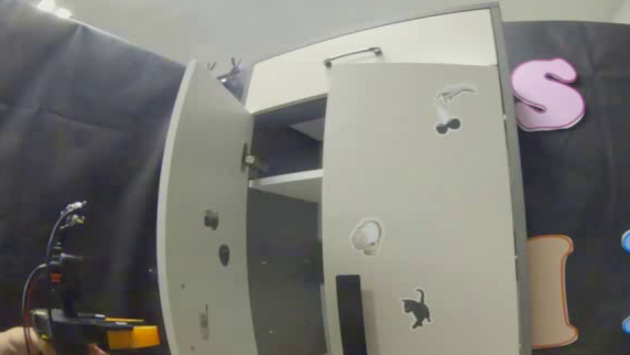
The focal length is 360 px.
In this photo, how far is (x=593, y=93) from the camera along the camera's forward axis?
0.705 meters

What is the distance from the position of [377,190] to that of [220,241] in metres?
0.311

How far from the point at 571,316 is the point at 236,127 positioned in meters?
0.900

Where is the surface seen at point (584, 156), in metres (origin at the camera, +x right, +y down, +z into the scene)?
(0.643, -0.081, 0.679)

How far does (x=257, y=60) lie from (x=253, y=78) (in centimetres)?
6.7

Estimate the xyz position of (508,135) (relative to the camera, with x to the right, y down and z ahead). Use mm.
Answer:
(271, -76, 451)

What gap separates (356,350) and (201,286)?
296 mm

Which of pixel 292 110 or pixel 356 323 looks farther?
pixel 292 110

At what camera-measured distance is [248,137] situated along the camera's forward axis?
0.734m

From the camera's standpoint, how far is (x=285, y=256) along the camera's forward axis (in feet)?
2.577

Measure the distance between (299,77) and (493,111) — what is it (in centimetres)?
41.0

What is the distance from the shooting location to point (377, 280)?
47.8cm

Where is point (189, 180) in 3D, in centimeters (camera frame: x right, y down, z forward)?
(-22.1, -0.1, 59.0)

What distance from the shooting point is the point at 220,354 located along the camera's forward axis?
553mm

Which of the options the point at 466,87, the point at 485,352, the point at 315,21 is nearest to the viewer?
the point at 485,352

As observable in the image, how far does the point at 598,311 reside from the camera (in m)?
0.574

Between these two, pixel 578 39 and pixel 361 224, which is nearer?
pixel 361 224

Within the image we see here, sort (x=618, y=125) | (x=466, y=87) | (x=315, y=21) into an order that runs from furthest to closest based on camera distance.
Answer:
(x=315, y=21) → (x=618, y=125) → (x=466, y=87)

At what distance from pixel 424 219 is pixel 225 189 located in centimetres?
38.1

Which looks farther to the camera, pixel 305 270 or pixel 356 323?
pixel 305 270

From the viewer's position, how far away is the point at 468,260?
0.425 meters

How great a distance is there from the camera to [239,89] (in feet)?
4.501

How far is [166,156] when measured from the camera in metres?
0.557
